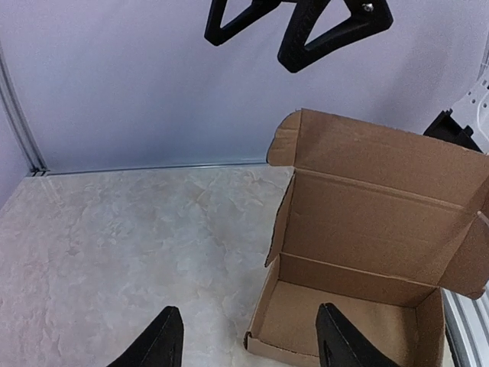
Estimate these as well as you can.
the box at 380,225 fingertip range = 6 inches
